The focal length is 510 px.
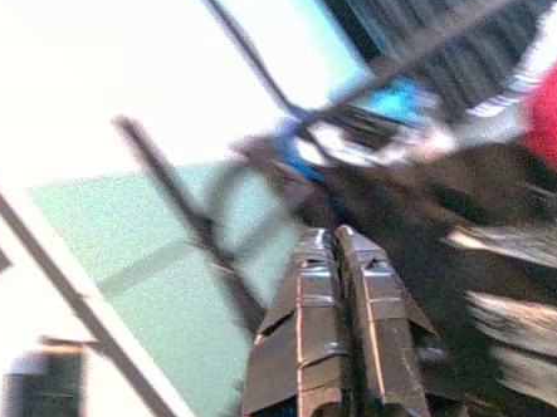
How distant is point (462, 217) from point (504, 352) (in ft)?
0.36

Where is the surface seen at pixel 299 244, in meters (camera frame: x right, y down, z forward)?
(0.004, 0.007, 0.100)

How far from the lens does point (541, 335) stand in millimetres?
381

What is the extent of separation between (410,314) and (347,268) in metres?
0.02

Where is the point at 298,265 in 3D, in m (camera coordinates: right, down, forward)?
(0.004, 0.010, 0.088)

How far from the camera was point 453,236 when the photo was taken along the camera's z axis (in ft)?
1.24

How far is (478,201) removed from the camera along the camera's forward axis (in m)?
0.38

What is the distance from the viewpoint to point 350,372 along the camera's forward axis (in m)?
0.07

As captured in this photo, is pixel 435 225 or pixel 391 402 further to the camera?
pixel 435 225

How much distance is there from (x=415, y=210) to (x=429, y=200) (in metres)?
0.01

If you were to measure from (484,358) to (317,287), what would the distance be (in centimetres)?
36.6

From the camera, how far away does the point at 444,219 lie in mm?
380

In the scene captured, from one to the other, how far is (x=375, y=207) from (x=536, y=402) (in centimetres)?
19.7

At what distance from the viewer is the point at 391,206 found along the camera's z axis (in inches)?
15.42

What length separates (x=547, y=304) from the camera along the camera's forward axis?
374 millimetres

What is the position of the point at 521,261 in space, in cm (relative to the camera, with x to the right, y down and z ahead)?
(17.8, 3.9, 37.1)

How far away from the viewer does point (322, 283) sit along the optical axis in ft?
0.27

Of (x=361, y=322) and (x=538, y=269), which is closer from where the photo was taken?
(x=361, y=322)

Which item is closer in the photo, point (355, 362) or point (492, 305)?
point (355, 362)

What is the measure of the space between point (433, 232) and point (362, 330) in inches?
12.78

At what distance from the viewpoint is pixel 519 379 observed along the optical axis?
1.304 feet
